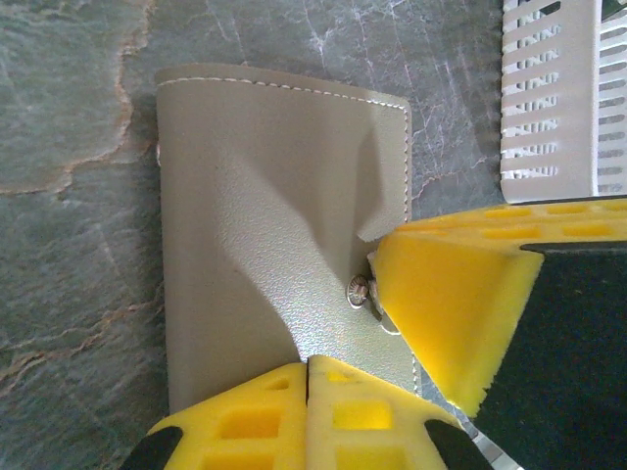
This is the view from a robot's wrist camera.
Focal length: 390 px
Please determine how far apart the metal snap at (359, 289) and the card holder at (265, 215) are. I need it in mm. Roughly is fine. 33 millimeters
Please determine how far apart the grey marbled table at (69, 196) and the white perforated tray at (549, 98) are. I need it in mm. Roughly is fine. 176 millimeters
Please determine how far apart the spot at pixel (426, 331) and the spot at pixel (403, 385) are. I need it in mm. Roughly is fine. 39 millimeters
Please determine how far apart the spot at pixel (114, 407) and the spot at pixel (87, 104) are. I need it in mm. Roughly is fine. 64 millimeters
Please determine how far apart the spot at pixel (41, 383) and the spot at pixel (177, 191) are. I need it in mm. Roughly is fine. 46 millimeters
